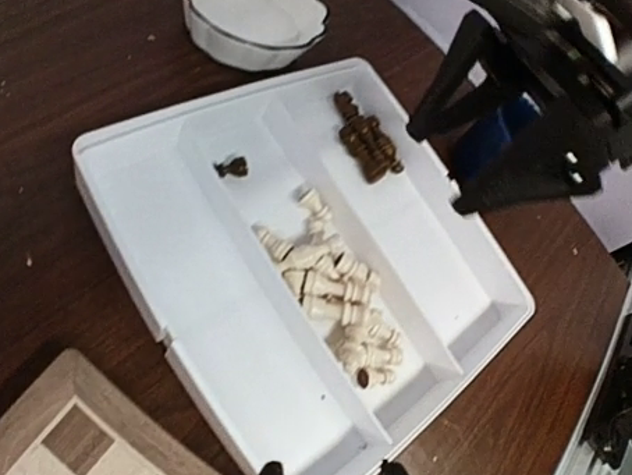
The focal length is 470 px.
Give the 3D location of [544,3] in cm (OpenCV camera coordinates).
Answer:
(8.4, -8.6, 14.3)

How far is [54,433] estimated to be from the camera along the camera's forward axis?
21.2 cm

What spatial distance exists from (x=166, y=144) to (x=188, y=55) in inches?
4.38

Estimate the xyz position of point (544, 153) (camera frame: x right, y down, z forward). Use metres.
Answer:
(0.099, -0.036, 0.184)

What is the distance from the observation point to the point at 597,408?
0.41 meters

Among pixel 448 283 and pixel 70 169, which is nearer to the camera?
pixel 70 169

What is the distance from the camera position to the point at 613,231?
58.1cm

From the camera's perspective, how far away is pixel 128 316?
27.9 cm

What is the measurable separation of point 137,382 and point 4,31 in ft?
1.03

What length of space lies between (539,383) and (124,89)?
448mm

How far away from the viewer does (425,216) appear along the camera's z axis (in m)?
0.41

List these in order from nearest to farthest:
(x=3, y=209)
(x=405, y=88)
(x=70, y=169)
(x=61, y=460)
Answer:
(x=61, y=460) → (x=3, y=209) → (x=70, y=169) → (x=405, y=88)

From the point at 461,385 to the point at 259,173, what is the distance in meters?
0.22

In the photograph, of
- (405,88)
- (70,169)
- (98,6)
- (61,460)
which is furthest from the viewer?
(405,88)

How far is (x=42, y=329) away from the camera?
253 millimetres

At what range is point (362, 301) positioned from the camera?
12.59 inches

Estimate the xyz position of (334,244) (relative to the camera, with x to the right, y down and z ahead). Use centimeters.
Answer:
(1.3, 0.5, 32.8)

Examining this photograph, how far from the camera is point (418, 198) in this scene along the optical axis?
0.41 m

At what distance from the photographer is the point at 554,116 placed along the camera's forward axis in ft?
0.59

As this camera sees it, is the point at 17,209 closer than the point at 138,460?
No

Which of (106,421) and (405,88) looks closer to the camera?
(106,421)

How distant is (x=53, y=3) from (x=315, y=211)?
311 mm

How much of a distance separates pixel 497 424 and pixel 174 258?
29.2 centimetres
